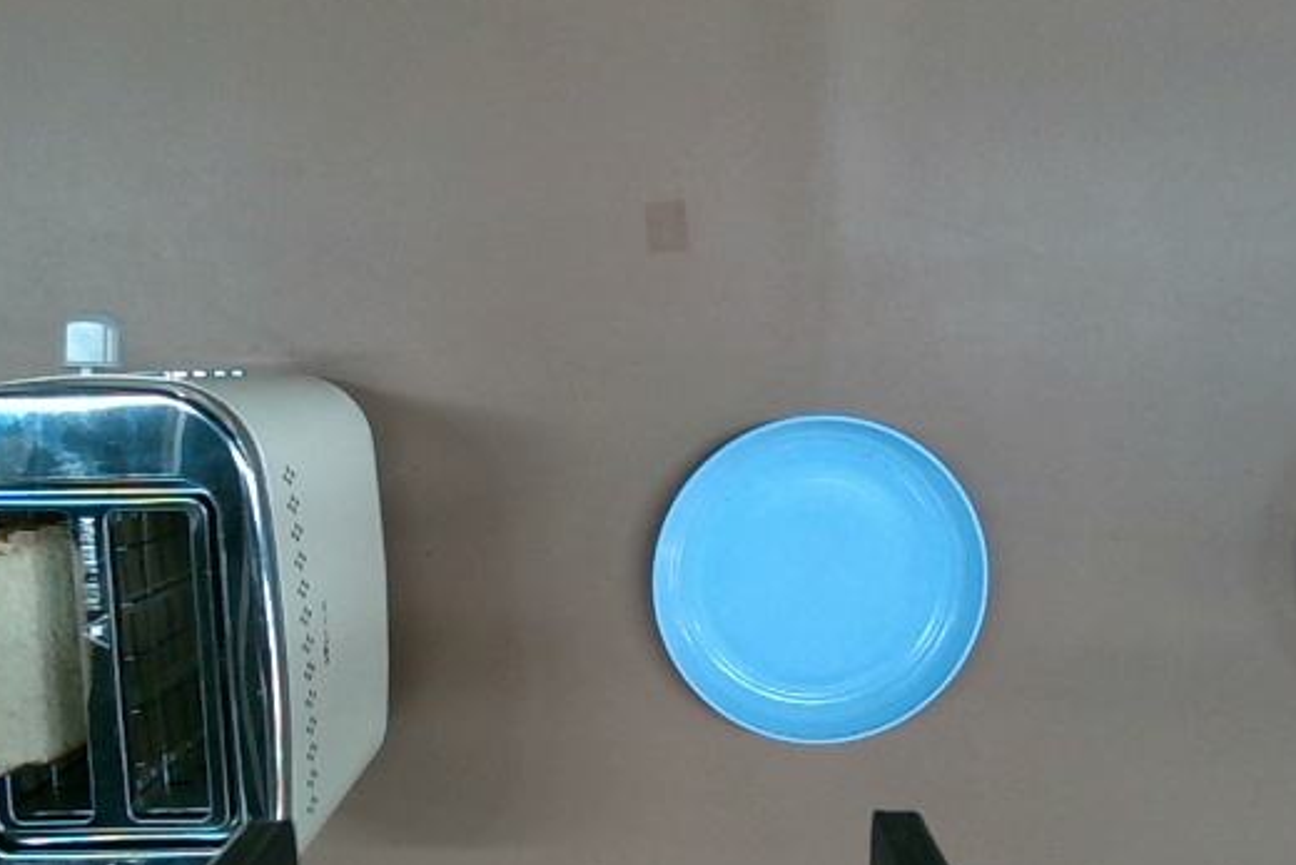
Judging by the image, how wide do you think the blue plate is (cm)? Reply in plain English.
Measured across, the blue plate comes to 19.8 cm.
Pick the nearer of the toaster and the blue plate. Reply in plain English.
Comparing the toaster and the blue plate, the smaller distance from the camera belongs to the toaster.
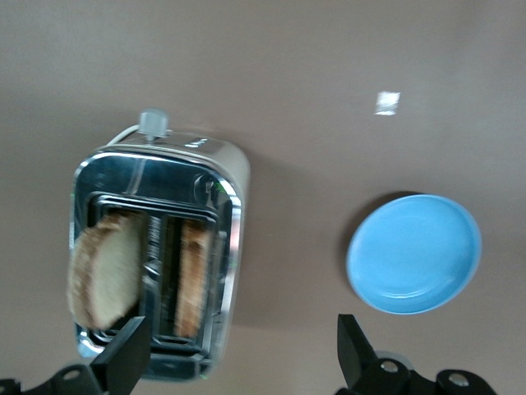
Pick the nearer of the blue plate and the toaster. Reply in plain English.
Comparing the blue plate and the toaster, the smaller distance from the camera belongs to the toaster.
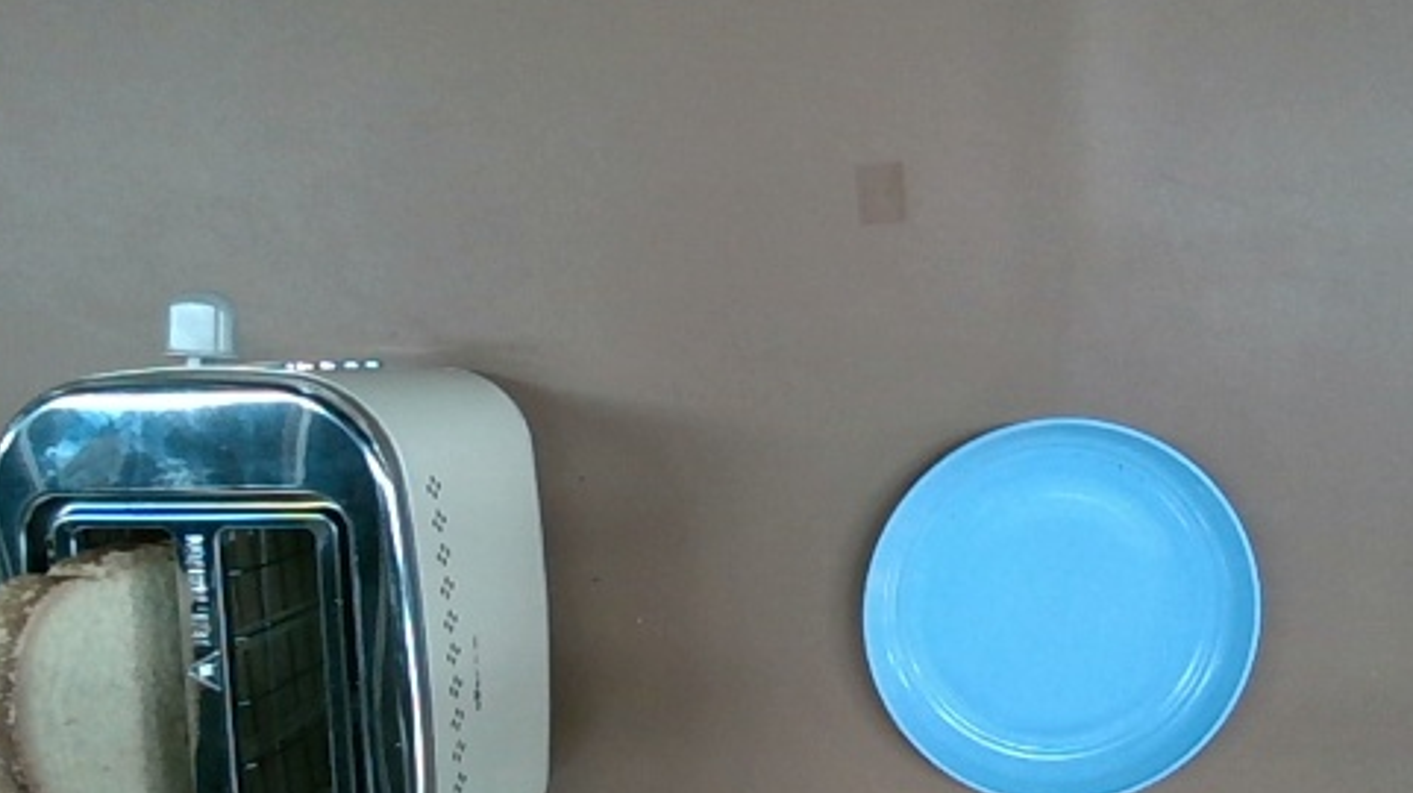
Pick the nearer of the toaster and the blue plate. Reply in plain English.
Comparing the toaster and the blue plate, the smaller distance from the camera belongs to the toaster.
